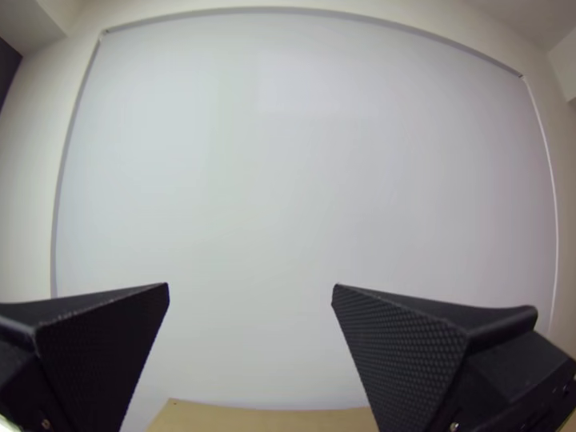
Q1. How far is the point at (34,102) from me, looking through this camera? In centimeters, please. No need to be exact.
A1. about 65 centimeters

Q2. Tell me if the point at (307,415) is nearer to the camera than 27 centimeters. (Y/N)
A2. N

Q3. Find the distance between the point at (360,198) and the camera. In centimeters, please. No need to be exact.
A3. about 68 centimeters

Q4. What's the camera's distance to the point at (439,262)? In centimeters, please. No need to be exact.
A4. about 68 centimeters

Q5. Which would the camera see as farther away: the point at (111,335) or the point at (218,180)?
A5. the point at (218,180)

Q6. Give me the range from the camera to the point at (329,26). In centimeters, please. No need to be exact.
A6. about 73 centimeters

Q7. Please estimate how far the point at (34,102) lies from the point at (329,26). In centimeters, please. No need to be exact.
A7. about 111 centimeters

